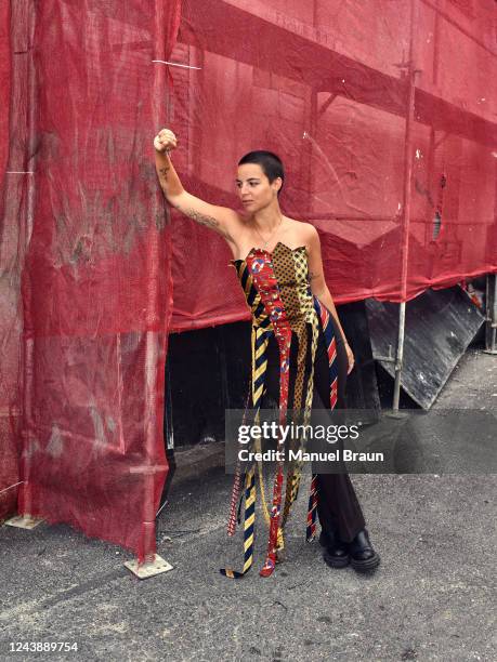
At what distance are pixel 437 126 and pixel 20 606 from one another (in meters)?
4.72

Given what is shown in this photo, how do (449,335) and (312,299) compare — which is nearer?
(312,299)

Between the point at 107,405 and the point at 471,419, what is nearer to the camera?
the point at 107,405

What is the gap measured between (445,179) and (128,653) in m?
4.79

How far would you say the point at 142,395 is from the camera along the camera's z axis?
3.05 meters

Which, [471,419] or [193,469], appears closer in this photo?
[193,469]

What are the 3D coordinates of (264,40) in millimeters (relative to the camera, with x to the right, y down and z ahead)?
(87, -1552, 3686)

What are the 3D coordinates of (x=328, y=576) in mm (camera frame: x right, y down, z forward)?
(354, 1084, 3051)

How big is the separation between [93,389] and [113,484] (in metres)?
0.45

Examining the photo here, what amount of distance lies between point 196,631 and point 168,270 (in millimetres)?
1483

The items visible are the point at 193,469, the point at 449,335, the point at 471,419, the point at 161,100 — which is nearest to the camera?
the point at 161,100

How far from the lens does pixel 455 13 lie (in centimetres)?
579

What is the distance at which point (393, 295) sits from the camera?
5320 mm

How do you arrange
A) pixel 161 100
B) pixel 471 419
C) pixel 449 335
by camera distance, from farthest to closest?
pixel 449 335 > pixel 471 419 > pixel 161 100

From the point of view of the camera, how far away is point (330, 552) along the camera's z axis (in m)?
3.16

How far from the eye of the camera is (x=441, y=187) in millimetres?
5887

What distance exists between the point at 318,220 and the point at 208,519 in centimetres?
195

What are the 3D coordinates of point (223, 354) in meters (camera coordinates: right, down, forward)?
(-0.16, 0.15, 4.50)

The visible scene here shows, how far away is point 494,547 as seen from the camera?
3332 millimetres

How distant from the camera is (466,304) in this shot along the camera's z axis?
25.9ft

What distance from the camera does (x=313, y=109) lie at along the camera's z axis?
415 cm

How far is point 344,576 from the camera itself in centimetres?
306

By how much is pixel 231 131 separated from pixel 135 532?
2.04 m
